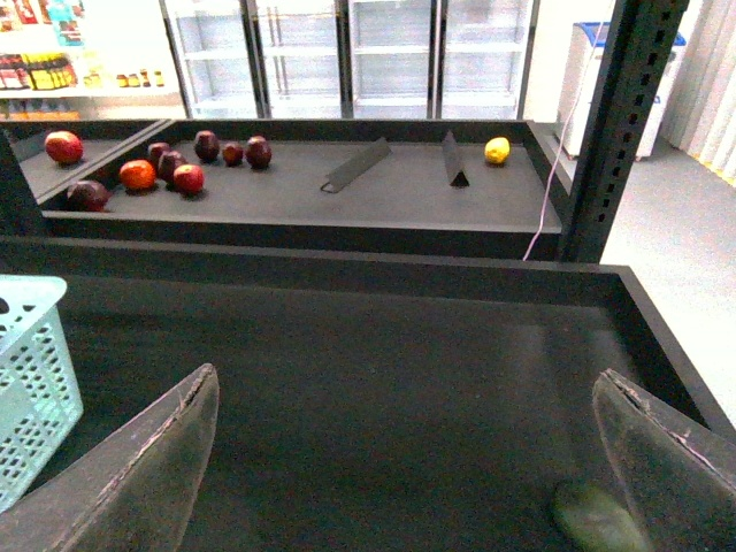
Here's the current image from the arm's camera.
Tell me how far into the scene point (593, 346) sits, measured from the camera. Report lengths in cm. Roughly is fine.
Somewhere near 69 cm.

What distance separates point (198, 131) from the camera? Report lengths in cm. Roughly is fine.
Estimated at 156 cm.

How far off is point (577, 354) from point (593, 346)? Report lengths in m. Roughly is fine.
0.03 m

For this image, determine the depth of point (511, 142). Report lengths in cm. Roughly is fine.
Looks like 142 cm.

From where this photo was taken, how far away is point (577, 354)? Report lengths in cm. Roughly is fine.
The camera is 68 cm from point (577, 354).

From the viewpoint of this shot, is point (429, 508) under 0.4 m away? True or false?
False.

